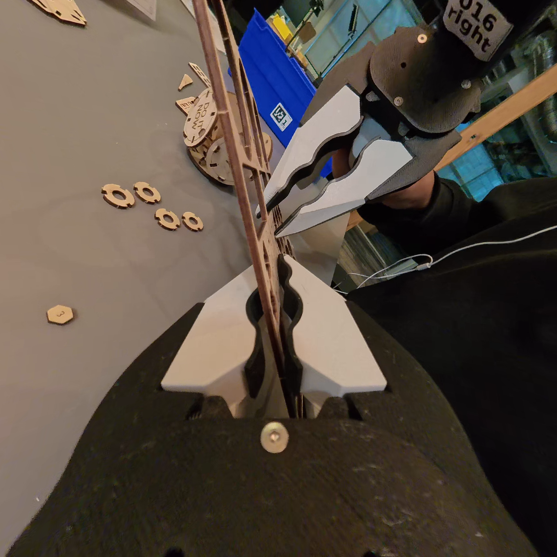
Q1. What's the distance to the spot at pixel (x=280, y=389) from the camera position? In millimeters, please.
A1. 172 millimeters

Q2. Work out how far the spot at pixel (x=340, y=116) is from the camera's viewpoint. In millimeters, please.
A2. 153 millimeters

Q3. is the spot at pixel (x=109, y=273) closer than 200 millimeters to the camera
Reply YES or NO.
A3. YES

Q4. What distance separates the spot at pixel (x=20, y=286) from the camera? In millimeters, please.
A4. 97 millimeters

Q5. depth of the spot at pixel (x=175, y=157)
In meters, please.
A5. 0.214 meters

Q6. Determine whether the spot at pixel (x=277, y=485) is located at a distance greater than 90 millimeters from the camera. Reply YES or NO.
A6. NO

